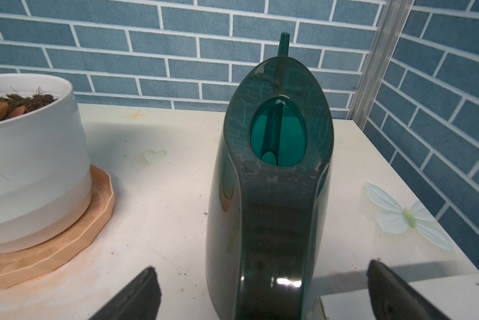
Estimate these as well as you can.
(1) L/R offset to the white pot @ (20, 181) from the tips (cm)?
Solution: 18.4 centimetres to the left
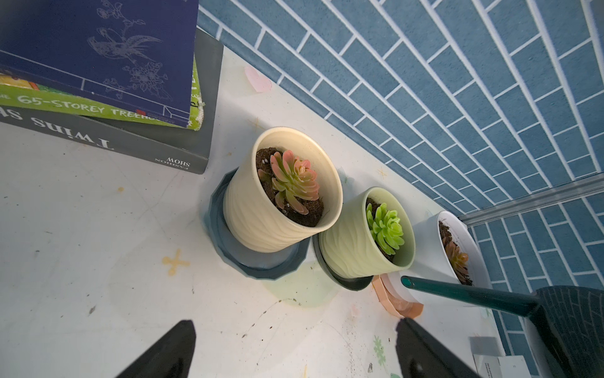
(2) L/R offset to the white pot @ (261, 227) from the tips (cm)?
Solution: 3.1 centimetres to the left
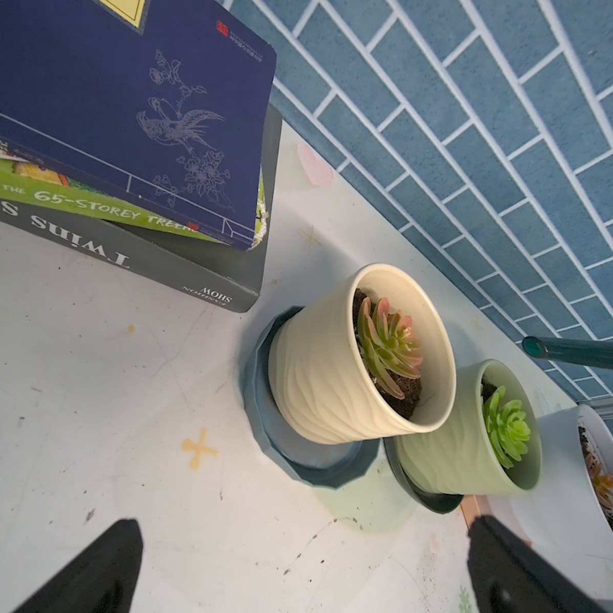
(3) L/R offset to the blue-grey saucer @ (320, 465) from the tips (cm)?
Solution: 1.2 centimetres to the right
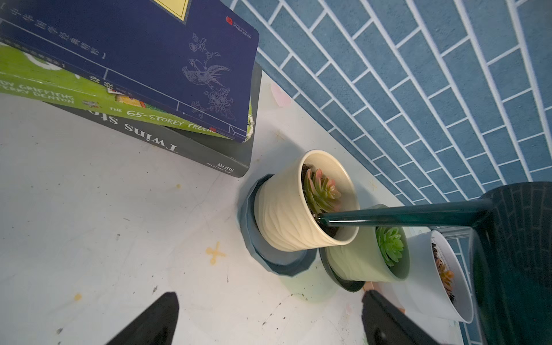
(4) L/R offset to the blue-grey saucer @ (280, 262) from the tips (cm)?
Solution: 1.4 centimetres to the right
